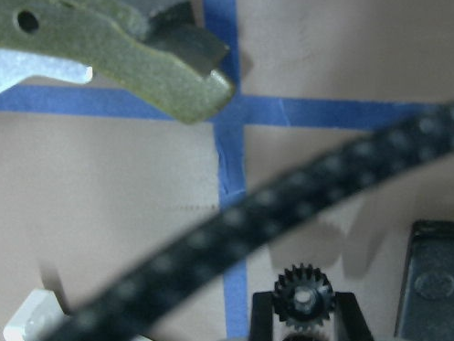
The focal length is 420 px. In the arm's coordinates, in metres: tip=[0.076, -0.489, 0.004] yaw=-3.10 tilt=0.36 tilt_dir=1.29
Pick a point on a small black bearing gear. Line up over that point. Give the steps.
Small black bearing gear: pixel (303, 291)
Spot straight below the gripper: (303, 318)
Gap right in the image: about 0.001 m
Gap up in the image: about 0.016 m
Image right, in the arm's axes = (cos(yaw), sin(yaw)) = (cos(-3.10), sin(-3.10)) = (-0.999, -0.042)
Image up, in the arm's axes = (-sin(yaw), cos(yaw)) = (0.042, -0.999)
Move = gap right * image right + gap up * image up = 0.001 * (-0.999, -0.042) + 0.016 * (0.042, -0.999) = (0.000, -0.016) m
New position = tip + move = (0.076, -0.489) + (0.000, -0.016) = (0.076, -0.505) m
Distance to move = sqrt(0.000^2 + (-0.016)^2) = 0.016 m
Lined up before moving (within 0.02 m)? 0.016 < 0.02, so yes
